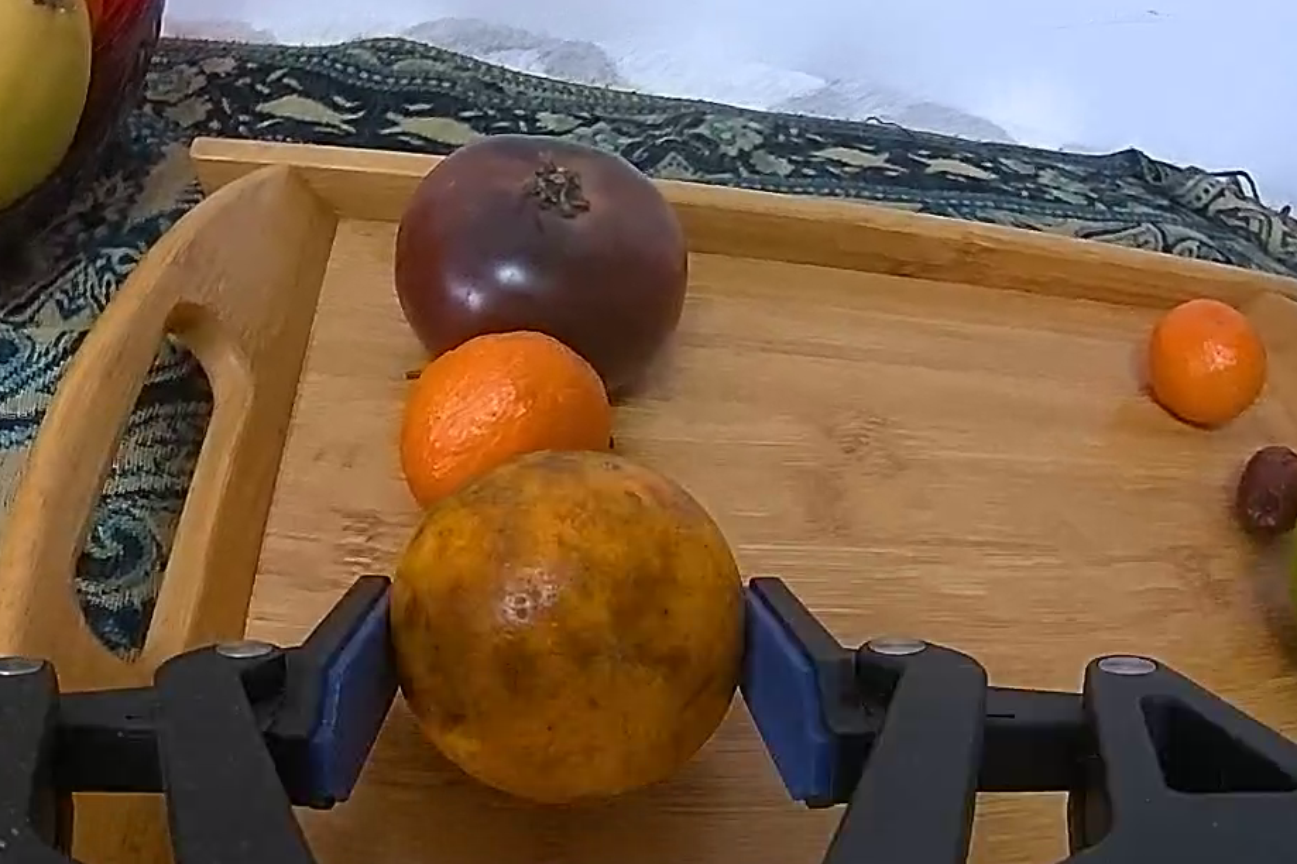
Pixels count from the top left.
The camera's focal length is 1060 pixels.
Where should a highlight box go to cover the wooden tray located at (933, 246), right or left?
=> right
Compared with the spot now at the image centre, does the wooden tray located at (933, 246) slip out of the picture earlier or later when the camera turns right?
=> later
